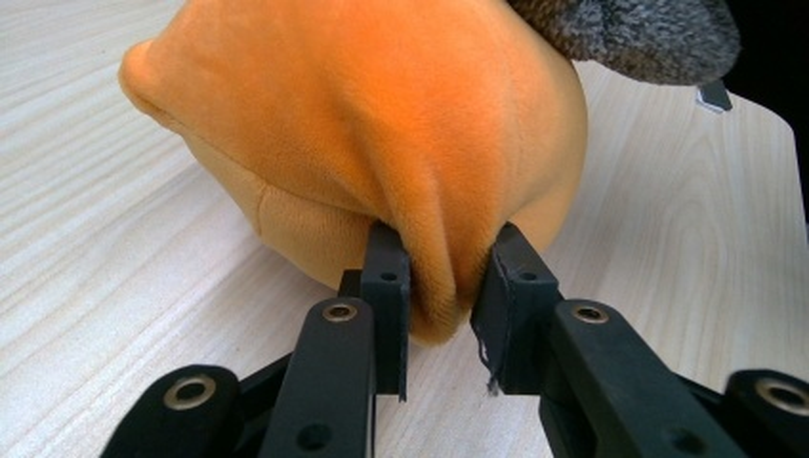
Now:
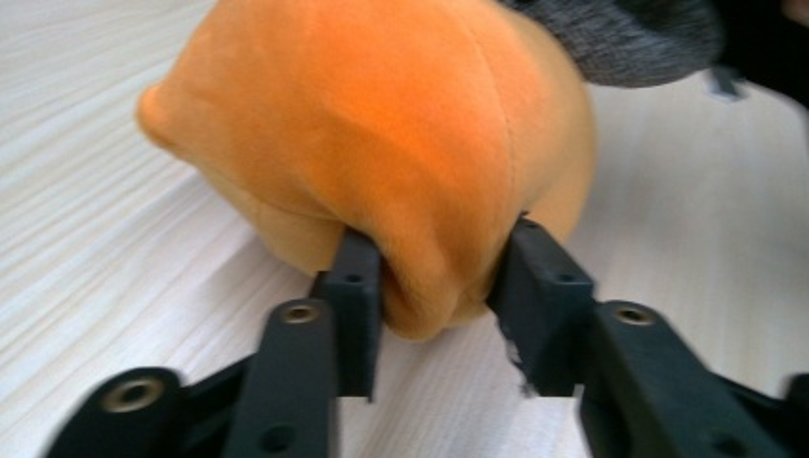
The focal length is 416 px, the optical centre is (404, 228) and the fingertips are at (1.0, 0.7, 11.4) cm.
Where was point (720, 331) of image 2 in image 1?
[688, 339]
